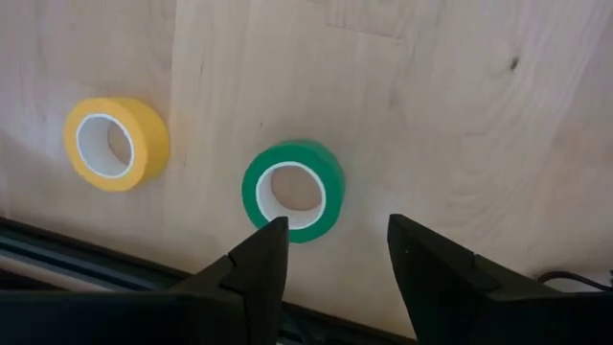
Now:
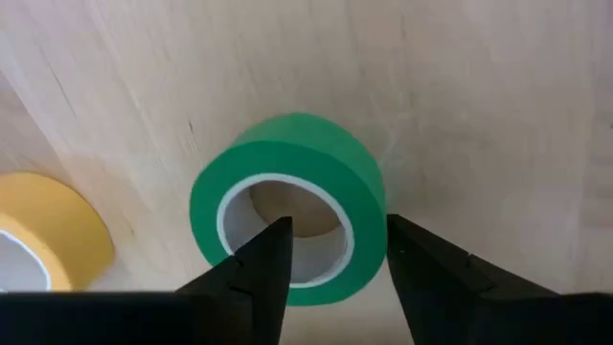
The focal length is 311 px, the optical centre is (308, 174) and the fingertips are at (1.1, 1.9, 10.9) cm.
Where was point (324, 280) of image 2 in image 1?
[300, 227]
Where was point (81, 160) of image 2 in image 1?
[183, 113]
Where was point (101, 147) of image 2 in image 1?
[200, 114]
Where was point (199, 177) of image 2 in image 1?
[258, 156]
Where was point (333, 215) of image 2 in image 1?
[319, 194]
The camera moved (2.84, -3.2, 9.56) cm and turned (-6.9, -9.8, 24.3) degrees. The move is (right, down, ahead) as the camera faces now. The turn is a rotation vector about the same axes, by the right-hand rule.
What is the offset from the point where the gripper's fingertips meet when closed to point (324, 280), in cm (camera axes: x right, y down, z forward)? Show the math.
Same point in image 1: (300, 227)
Lens distortion: small
Corrected for the turn = (300, 227) rotated by (6.9, 9.8, -24.3) degrees = (367, 178)
Shift in y = 178 - 280 = -102 px
Pixels from centre = 178 - 174 = 4 px
Depth = (focal length * move down - pixels from centre * move ahead) / shift = (311 * (-3.2) - 4 * 9.56) / (-102) = (-995.2 - 38.24) / (-102) = -1033.44 / (-102) = 10.1 cm
Right of the camera = (x - centre x) * depth / focal length = (324 - 308) * 10.1 / 311 = 0.5 cm
Down from the camera = (y - centre y) * depth / focal length = (280 - 174) * 10.1 / 311 = 3.4 cm
Offset = (right, down, depth) - fingertips = (0.5, 3.4, 10.1) - (1.1, 1.9, 10.9) = (-0.6, 1.5, -0.8) cm
Would the fingertips close on that exact spot? maybe
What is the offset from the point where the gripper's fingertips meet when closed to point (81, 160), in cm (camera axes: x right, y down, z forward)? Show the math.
Same point in image 1: (183, 113)
Lens distortion: small
Corrected for the turn = (183, 113) rotated by (6.9, 9.8, -24.3) degrees = (217, 123)
Shift in x = 217 - 81 = 136 px
Pixels from centre = 217 - 308 = -91 px
Depth = (focal length * move right - pixels from centre * move ahead) / shift = (311 * 2.84 - (-91) * 9.56) / 136 = (883.24 - (-869.96)) / 136 = 1753.2 / 136 = 12.9 cm
Right of the camera ≈ -9.6 cm
Down from the camera ≈ -0.6 cm
Offset = (right, down, depth) - fingertips = (-9.6, -0.6, 12.9) - (1.1, 1.9, 10.9) = (-10.7, -2.5, 2.0) cm
Would the fingertips close on that exact spot? no
